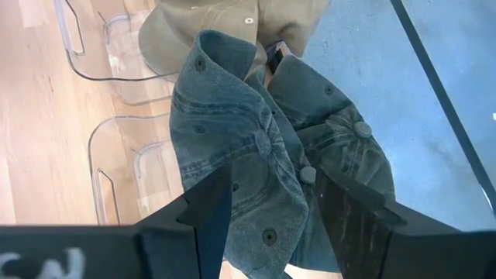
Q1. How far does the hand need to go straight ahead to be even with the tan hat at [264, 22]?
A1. 0.205 metres

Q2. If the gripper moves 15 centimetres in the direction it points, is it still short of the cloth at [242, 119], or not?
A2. no

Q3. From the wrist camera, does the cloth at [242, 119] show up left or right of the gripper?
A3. left

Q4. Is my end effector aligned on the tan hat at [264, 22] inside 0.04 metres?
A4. no

